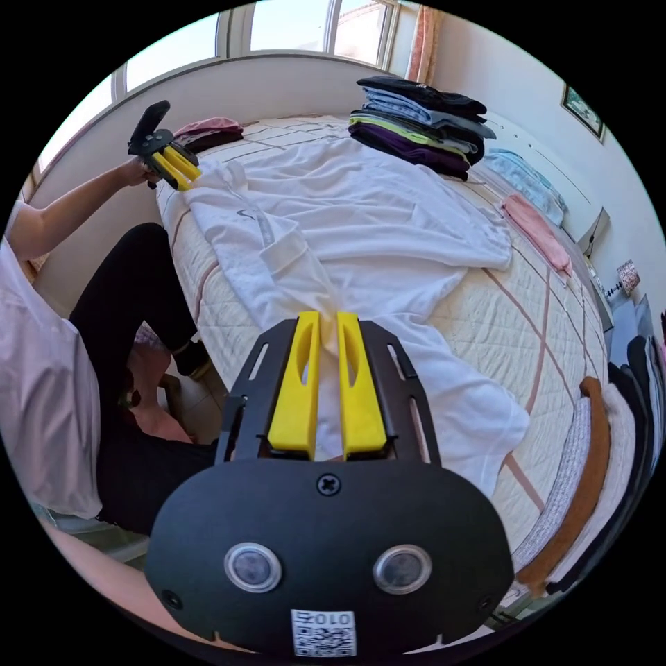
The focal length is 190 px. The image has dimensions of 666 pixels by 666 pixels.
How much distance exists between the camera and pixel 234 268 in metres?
0.18

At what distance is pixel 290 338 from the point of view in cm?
9.9

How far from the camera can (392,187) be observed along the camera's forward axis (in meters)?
0.26

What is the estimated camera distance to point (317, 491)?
4.3cm

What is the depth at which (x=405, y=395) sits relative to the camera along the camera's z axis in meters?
0.07

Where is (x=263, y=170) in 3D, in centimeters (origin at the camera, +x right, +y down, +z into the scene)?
(-12.0, -29.6, 25.2)

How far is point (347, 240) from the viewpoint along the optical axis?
0.20 m

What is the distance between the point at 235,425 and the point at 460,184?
26.23 inches

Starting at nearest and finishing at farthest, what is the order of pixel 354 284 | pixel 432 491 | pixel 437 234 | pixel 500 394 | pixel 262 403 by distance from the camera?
pixel 432 491 → pixel 262 403 → pixel 500 394 → pixel 354 284 → pixel 437 234

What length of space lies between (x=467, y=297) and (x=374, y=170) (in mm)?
307

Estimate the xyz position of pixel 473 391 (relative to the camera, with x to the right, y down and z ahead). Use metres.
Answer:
(0.113, 0.041, 0.128)

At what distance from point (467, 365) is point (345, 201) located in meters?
0.25

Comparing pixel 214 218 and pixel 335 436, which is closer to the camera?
pixel 335 436

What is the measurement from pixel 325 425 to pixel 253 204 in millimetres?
284

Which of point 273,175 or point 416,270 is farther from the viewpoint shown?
point 273,175

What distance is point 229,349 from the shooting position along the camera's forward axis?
0.17 meters

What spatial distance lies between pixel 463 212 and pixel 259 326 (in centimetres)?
39.9

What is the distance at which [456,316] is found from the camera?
17.2 centimetres

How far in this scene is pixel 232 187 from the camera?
23.5 centimetres

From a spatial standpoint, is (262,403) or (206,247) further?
(206,247)

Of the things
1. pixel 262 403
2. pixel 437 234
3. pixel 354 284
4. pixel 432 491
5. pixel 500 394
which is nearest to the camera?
pixel 432 491

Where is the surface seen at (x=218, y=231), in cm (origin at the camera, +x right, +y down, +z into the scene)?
(-14.5, -13.7, 20.0)

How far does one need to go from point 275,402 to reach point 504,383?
0.698ft
